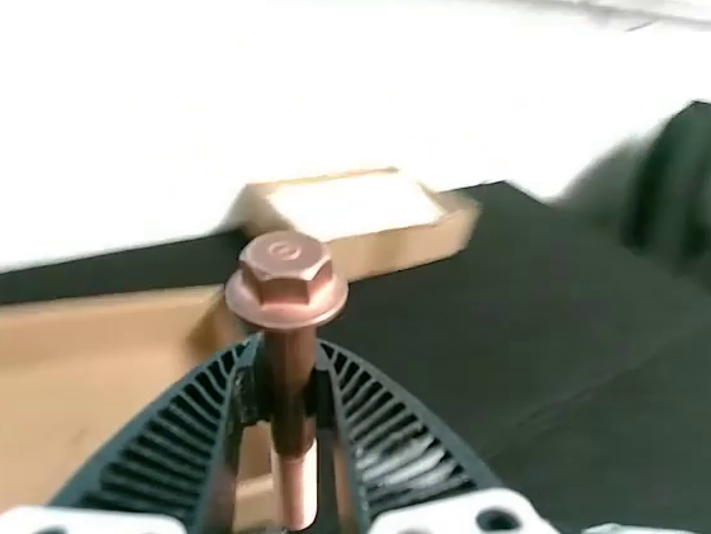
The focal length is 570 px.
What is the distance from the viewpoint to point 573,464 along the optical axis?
1.258 feet

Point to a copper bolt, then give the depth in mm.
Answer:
(284,324), 102 mm

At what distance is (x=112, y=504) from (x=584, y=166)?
2.940 ft

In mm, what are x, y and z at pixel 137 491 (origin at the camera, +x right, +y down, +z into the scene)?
(-31, 32, 82)

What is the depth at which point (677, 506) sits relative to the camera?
0.37 m

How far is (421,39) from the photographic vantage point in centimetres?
53.8

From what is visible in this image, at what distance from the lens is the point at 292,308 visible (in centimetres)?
10.2

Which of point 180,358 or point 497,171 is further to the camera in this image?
point 497,171

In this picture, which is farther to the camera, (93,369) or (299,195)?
(299,195)

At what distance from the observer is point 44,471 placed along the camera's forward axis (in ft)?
1.00

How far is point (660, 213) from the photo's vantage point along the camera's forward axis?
0.78 metres

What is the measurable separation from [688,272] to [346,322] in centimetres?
65.7

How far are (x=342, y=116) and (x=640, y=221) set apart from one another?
1.576 ft

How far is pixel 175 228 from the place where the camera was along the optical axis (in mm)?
494

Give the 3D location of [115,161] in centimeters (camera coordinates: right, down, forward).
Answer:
(-18.0, -7.9, 42.8)

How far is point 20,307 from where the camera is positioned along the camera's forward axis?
15.69 inches

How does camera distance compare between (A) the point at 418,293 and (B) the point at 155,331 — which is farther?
(A) the point at 418,293

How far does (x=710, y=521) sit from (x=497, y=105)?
46.0 cm
